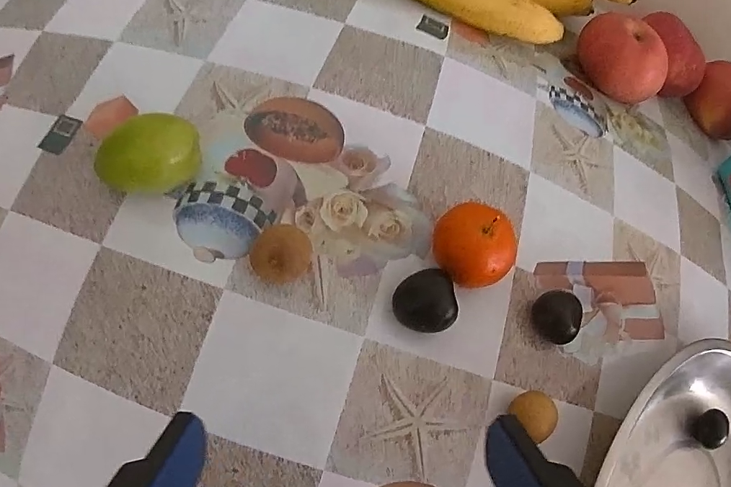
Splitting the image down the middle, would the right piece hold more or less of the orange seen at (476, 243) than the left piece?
More

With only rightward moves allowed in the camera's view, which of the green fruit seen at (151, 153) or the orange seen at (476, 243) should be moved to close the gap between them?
The green fruit

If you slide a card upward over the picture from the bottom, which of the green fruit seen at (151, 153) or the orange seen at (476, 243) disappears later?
The green fruit

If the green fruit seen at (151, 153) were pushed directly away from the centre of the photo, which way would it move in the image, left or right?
Left

